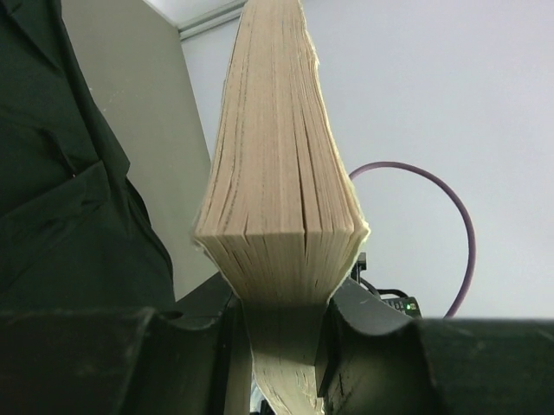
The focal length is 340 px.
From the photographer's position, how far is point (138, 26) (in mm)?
591

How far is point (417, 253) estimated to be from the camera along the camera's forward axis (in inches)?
28.32

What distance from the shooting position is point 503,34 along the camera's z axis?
63.5 cm

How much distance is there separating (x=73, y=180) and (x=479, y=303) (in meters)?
0.765

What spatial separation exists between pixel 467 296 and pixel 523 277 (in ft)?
0.375

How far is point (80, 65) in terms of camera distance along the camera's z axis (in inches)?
16.75

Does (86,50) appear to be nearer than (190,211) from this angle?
Yes

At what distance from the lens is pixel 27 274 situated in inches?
10.36

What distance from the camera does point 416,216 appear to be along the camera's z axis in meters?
0.708

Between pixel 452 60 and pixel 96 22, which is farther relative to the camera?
pixel 452 60

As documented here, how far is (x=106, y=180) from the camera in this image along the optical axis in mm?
349

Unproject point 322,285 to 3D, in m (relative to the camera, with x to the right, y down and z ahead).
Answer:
(0.010, 0.019, 0.083)

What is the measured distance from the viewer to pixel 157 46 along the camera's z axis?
64.1 centimetres

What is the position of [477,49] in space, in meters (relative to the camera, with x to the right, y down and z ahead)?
(0.380, -0.307, 0.648)

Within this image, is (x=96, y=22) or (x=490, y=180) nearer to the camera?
(x=96, y=22)

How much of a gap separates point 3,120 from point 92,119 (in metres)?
0.084

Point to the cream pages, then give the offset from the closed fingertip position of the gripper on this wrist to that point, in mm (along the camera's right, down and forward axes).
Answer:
(277,172), offset (-2, -28, -69)

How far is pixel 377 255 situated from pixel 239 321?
689mm
